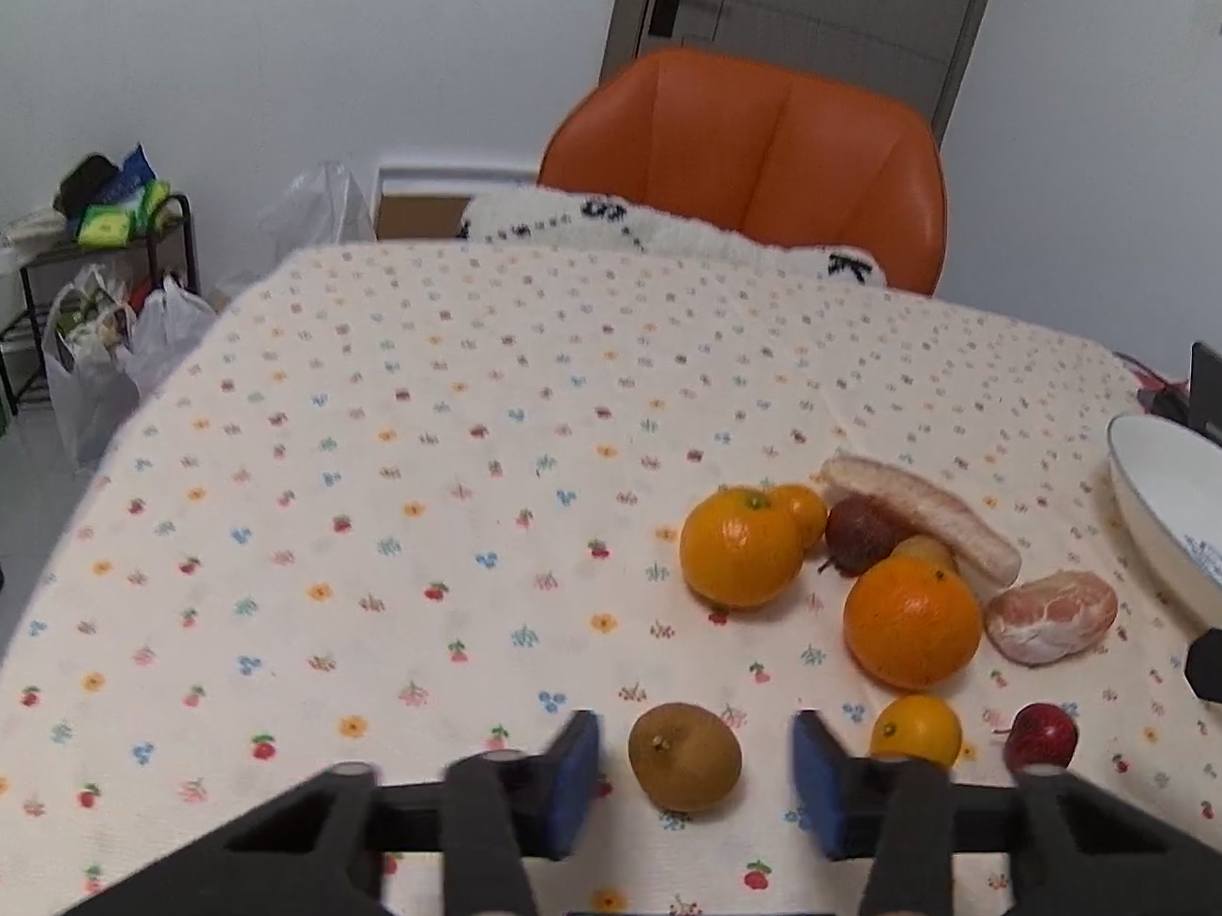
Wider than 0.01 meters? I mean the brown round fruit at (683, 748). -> yes
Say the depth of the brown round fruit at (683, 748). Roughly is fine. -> ~16 centimeters
